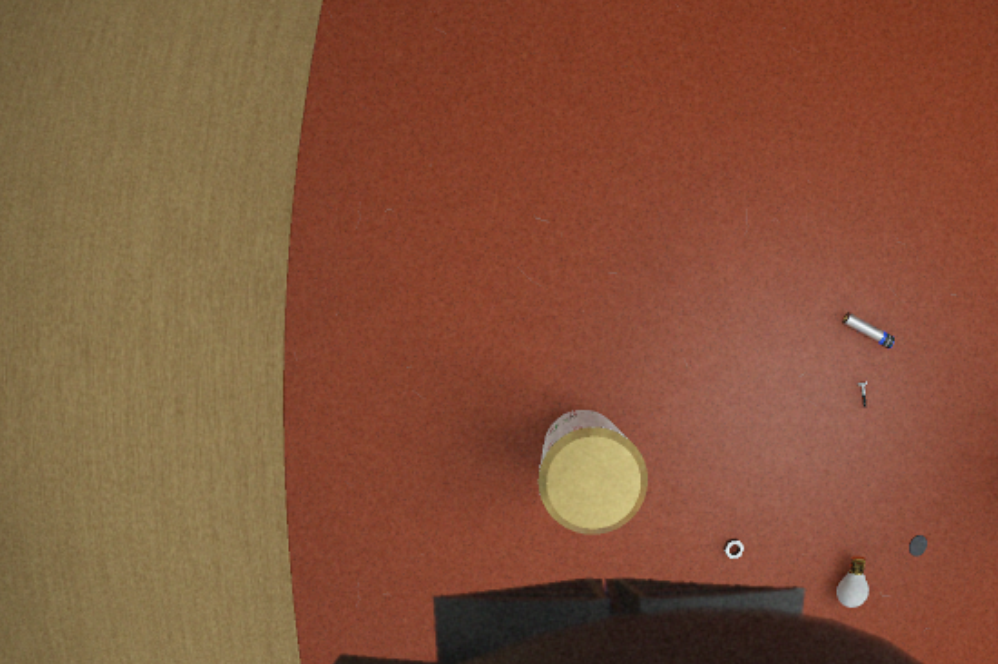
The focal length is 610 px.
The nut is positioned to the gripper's right.
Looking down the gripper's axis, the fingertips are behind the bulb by 27.1 cm.
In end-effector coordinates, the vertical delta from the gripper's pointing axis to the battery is 9.0 cm up.
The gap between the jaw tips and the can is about 15.5 cm.
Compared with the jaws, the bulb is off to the right.
